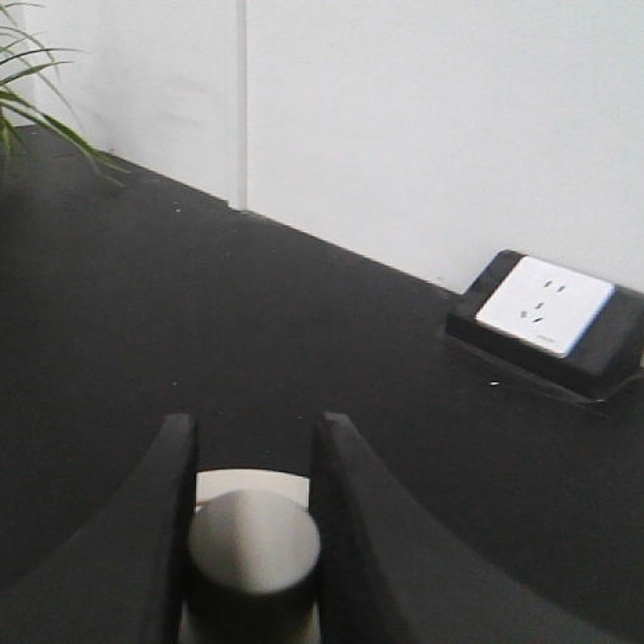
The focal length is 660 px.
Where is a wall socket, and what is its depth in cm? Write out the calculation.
Location: (545, 305)
Edges: (501, 284), (591, 322)
Apparent size = sqrt((591 - 501)^2 + (322 - 284)^2) = 98 px
Real size ≈ 8.8 cm
Distance from the camera = focal length * real size / apparent size = 660 * 8.8 / 98 = 59.3 cm
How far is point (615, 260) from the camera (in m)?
0.60
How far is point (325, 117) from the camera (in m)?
0.82
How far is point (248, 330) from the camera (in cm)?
68.0
